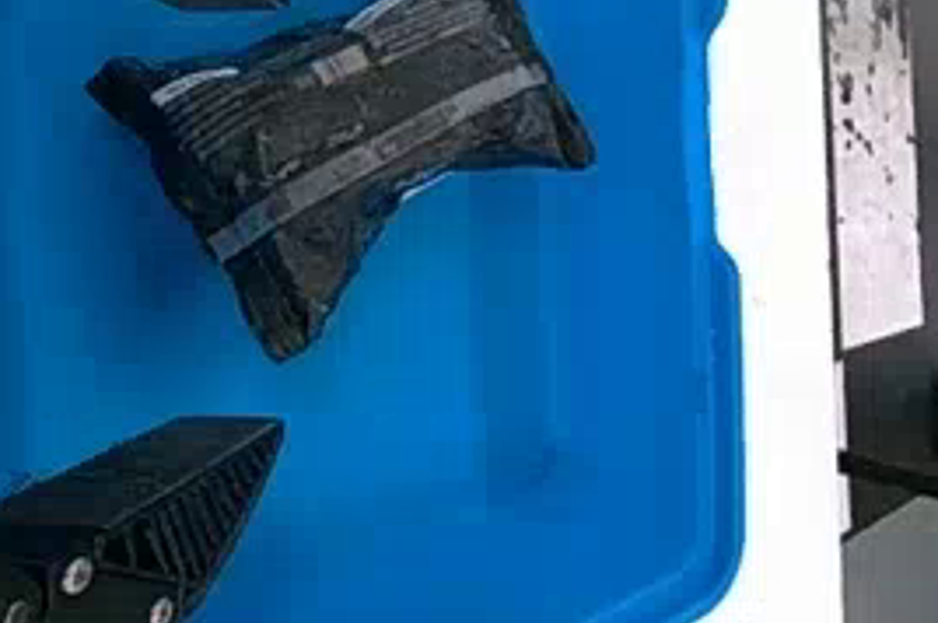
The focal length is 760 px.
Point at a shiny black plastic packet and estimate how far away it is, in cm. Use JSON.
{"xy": [306, 127], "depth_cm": 20.0}
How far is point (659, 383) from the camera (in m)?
0.271
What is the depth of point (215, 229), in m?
0.196
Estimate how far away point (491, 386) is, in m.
0.287
